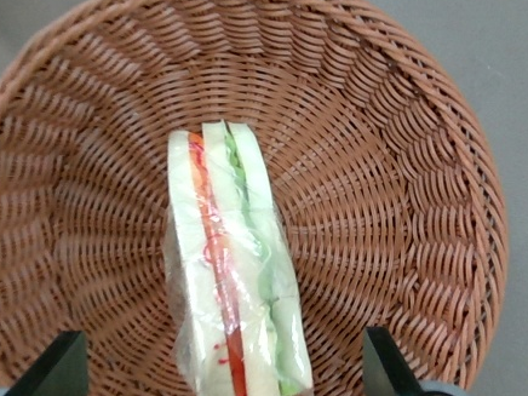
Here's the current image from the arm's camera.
Along the approach axis only, how far from the fingertips to the sandwich at column 229, row 277 (inches)? Number only. -> 1.6
Work out how much the end effector should move sideways and vertically to point at the basket at column 386, row 156. (in inches) Number only. Count left and up as positive. -> (-3.6, +1.4)
What's the range from the camera to the basket at column 386, row 156 (inches)? Number only. -> 11.1
